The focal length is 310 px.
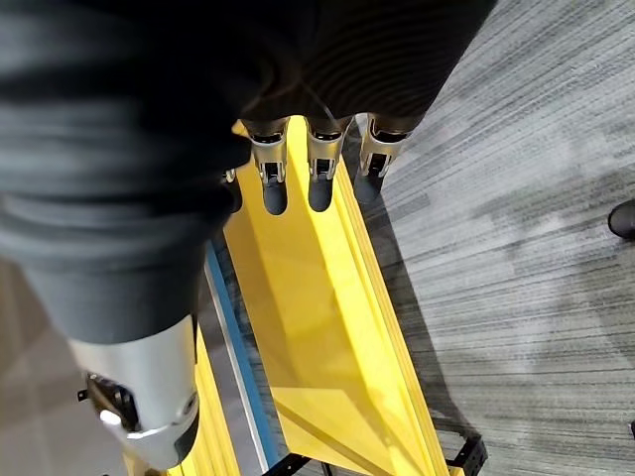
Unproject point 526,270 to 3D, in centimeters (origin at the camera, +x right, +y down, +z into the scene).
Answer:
(39.4, 2.8, 54.8)

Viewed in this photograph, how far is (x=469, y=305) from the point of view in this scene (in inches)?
24.61

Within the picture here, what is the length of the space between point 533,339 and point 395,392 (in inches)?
10.47

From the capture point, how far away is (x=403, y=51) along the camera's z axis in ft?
0.225

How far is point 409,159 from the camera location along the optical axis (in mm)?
652

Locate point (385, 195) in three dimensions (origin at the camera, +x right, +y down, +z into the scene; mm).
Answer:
(190, -132, 706)

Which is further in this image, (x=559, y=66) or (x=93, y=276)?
(x=559, y=66)

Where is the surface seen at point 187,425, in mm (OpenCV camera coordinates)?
(-30, 44, 81)

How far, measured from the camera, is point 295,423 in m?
0.827

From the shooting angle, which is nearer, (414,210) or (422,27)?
(422,27)

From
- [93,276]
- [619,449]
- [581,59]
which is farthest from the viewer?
[619,449]

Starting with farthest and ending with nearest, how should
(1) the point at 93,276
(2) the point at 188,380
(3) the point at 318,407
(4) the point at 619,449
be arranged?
(3) the point at 318,407, (4) the point at 619,449, (2) the point at 188,380, (1) the point at 93,276

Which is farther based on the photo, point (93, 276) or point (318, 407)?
point (318, 407)

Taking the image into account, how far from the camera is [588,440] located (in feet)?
1.725

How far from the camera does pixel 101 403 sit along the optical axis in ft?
0.233

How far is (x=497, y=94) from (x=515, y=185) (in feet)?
0.516

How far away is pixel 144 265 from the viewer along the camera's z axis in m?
0.056

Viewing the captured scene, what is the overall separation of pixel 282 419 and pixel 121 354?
0.926 meters

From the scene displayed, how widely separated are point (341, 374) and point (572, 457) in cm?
42.7

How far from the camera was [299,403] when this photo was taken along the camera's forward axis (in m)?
0.792

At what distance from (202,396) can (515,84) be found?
0.644 metres

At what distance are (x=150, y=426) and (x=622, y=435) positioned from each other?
74.0cm

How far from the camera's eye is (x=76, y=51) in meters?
0.039
